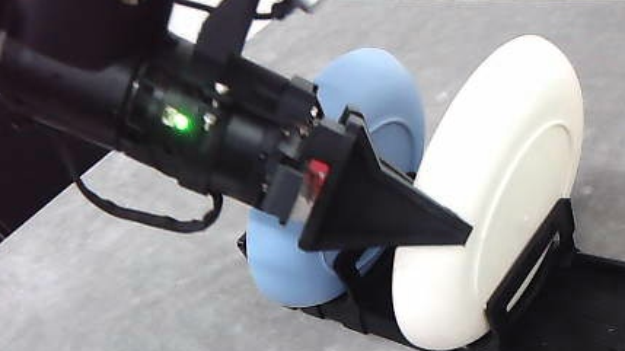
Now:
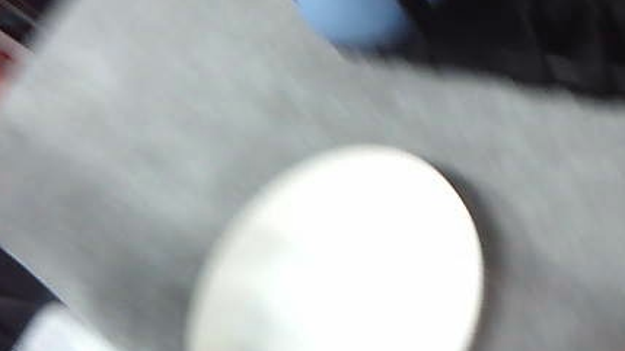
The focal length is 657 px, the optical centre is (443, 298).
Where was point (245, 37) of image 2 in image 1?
[198, 279]
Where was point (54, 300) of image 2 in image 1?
out of view
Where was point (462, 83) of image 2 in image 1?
[387, 350]
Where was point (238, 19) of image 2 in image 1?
[194, 263]
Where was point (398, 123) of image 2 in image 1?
out of view
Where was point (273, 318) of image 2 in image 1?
out of view
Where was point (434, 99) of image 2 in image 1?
out of view
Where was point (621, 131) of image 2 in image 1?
out of view
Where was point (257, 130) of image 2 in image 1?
out of view
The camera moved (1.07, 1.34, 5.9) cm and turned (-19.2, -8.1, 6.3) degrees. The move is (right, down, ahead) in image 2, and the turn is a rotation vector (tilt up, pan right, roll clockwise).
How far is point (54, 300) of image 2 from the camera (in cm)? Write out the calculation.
In image 1: out of view, so can't triangulate
Depth by eye: about 55.6 cm
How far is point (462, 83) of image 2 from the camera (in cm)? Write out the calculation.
In image 1: (387, 350)
Lens distortion: small
Corrected for the turn = (387, 350) rotated by (19.2, 8.1, -6.3) degrees = (474, 127)
Disparity in y = 127 - 83 = 44 px
Pixels from centre = 127 - 298 = -171 px
Depth = (focal length * move down - pixels from centre * move ahead) / disparity = (657 * 1.34 - (-171) * 5.9) / 44 = (880.38 - (-1008.9)) / 44 = 1889.28 / 44 = 42.9 cm
